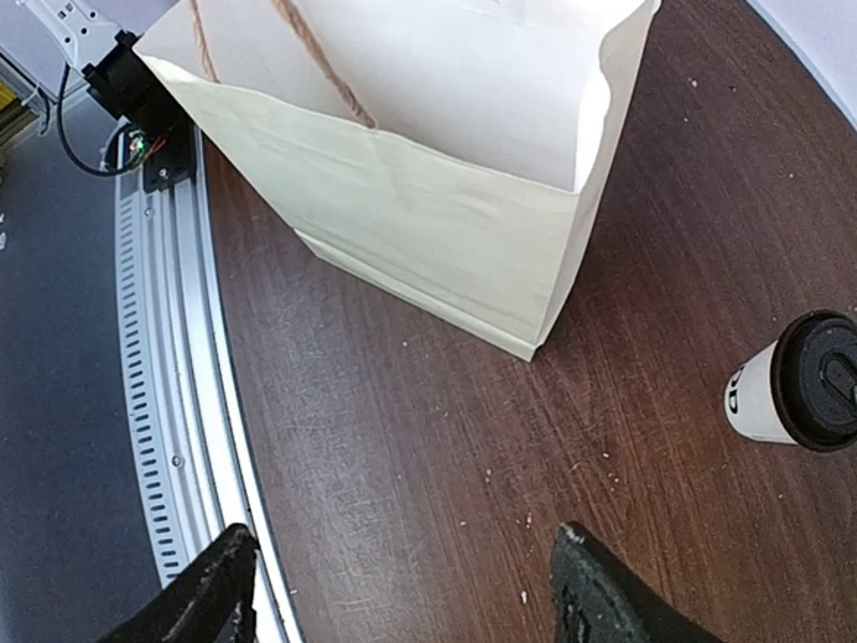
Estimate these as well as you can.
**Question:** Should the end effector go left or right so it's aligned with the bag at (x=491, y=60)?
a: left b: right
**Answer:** b

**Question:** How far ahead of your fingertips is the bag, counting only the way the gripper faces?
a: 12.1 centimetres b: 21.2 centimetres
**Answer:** b

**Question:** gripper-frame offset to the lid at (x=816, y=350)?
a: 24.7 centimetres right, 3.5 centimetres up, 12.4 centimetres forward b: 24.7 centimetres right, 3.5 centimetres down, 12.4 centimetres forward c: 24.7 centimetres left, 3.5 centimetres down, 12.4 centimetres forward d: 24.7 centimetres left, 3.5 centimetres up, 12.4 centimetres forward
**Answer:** b

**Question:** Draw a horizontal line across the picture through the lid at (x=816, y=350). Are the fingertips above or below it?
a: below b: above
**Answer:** a

